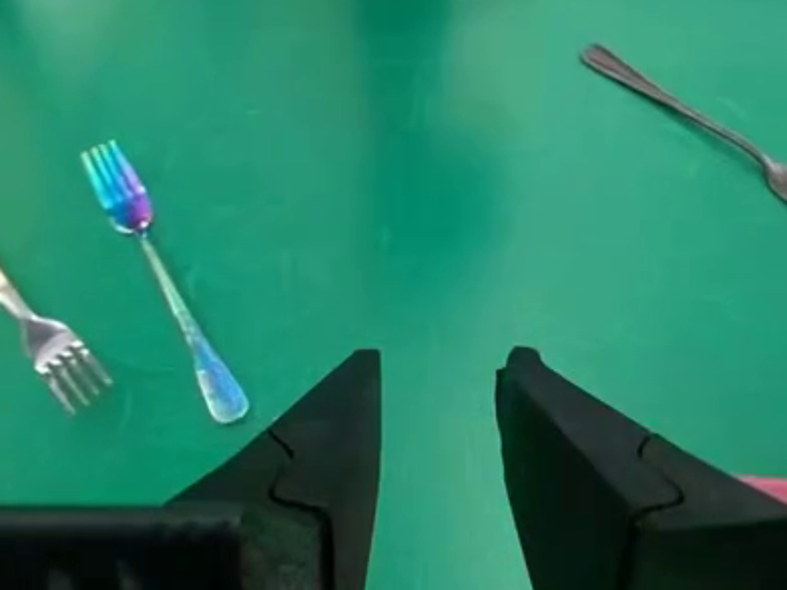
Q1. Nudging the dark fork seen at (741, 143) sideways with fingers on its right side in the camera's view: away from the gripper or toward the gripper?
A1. toward the gripper

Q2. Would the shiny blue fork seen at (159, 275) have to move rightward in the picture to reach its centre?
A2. yes

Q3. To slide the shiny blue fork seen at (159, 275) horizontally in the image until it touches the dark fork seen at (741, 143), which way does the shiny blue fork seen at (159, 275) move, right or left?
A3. right

